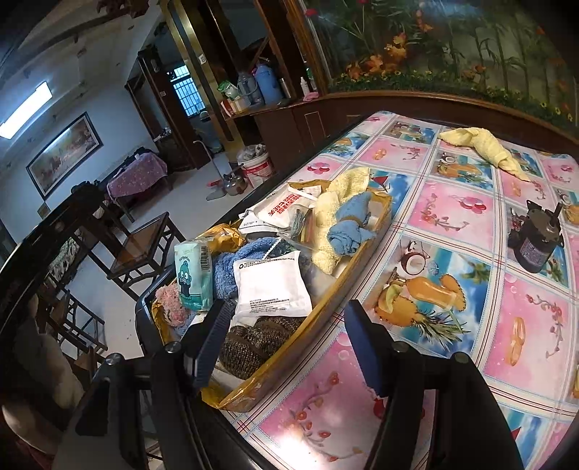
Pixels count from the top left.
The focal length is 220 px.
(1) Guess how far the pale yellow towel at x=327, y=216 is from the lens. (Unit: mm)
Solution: 258
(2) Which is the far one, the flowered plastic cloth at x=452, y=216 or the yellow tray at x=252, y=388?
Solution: flowered plastic cloth
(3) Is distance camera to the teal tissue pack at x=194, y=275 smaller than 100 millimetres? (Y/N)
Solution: N
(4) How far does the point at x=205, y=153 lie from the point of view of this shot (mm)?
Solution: 3475
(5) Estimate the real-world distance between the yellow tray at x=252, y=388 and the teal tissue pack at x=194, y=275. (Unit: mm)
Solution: 126
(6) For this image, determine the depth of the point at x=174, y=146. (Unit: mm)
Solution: 3353
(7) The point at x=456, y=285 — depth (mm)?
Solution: 184
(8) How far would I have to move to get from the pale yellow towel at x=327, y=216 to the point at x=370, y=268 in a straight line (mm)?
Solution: 78
